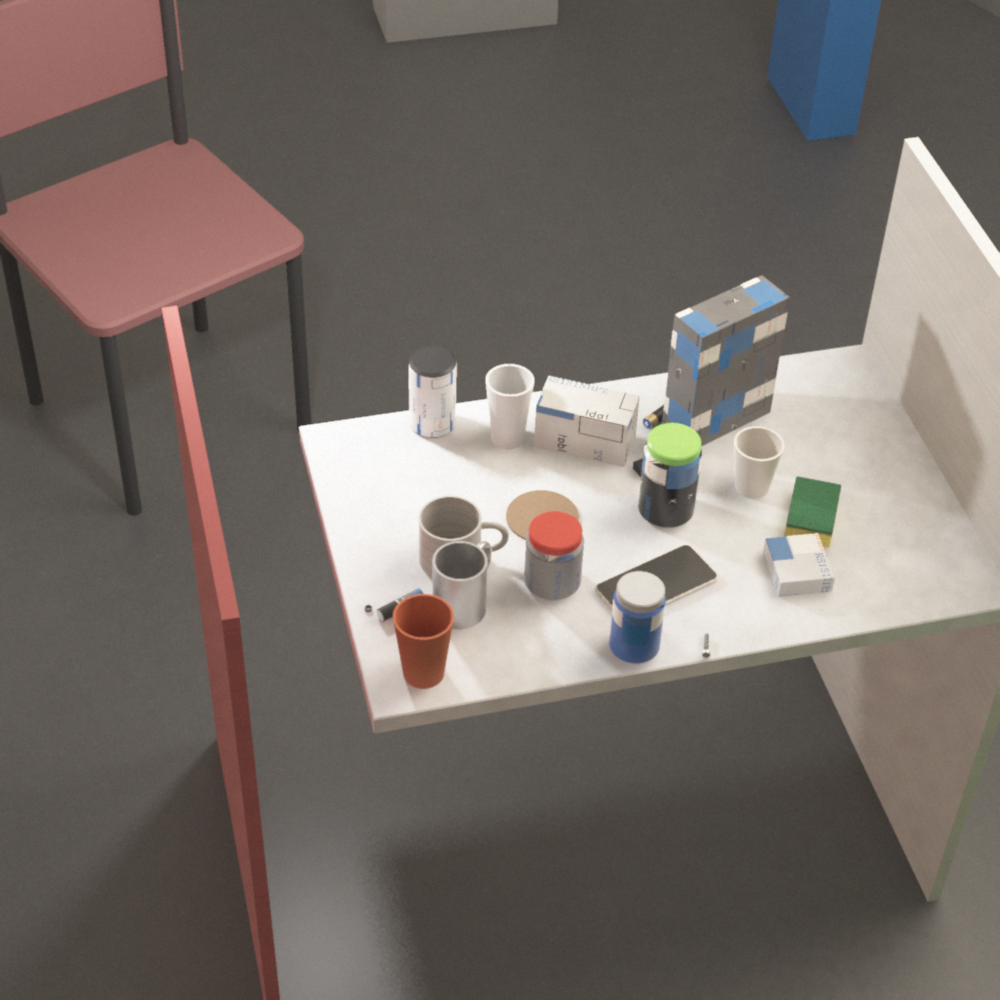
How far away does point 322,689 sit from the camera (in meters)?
3.27

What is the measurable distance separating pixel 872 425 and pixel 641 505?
0.40 metres

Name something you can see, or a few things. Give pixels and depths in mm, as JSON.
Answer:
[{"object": "cup", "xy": [756, 460], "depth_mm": 2588}]

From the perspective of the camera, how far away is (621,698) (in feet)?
10.74

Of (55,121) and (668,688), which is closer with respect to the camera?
(668,688)

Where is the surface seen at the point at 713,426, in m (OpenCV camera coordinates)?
(0.303, -0.104, 2.712)

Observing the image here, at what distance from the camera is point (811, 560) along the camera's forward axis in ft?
8.31

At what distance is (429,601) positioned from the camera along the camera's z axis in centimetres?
237.0

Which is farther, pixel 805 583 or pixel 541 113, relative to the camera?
pixel 541 113

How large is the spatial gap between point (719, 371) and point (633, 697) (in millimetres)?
826

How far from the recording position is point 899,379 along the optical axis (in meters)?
2.79

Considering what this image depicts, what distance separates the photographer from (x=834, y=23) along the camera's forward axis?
13.988ft

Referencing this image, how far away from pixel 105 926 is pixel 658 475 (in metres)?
1.14

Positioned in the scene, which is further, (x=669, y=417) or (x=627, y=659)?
(x=669, y=417)

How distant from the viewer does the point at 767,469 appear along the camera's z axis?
8.548ft

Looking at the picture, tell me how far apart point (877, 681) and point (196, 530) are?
1.16 meters

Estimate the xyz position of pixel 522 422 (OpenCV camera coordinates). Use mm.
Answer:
(32, -109, 2679)

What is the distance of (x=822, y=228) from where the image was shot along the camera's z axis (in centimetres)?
424.2
